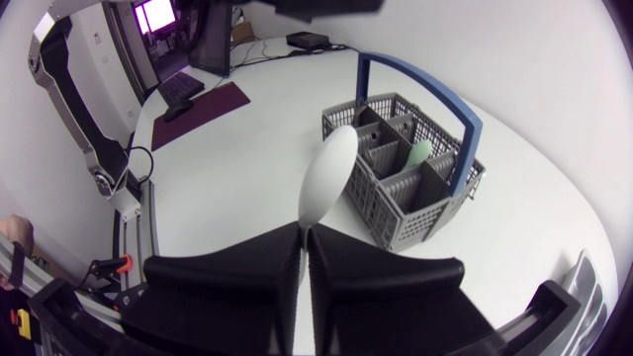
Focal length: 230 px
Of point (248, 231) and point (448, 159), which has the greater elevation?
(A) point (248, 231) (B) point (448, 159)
B
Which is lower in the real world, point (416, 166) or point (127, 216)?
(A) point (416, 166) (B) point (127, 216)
B
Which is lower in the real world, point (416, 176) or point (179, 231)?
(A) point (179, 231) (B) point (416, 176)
A
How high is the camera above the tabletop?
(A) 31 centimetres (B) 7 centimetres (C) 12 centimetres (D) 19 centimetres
A
